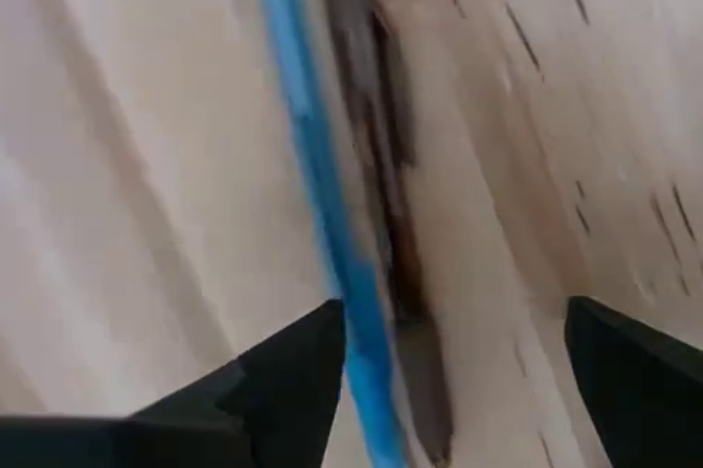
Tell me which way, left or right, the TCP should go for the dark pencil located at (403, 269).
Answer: Left
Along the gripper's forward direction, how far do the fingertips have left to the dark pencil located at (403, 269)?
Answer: 0.6 in
